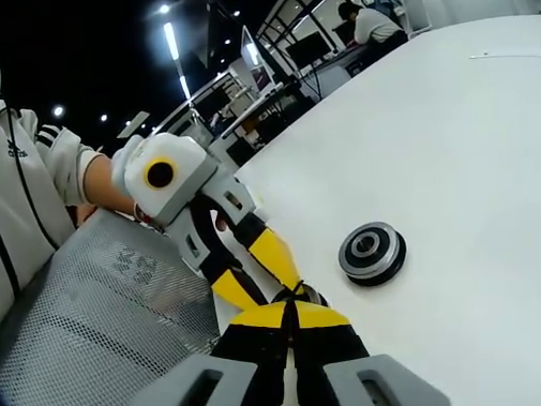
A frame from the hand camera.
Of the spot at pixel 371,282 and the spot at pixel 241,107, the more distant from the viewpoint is the spot at pixel 241,107.
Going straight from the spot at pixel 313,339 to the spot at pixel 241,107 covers 468.9 centimetres.
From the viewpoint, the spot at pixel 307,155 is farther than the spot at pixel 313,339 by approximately 29.9 centimetres.
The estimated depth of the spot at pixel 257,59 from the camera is 68.7 centimetres.
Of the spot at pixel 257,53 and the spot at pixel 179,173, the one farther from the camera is the spot at pixel 257,53.
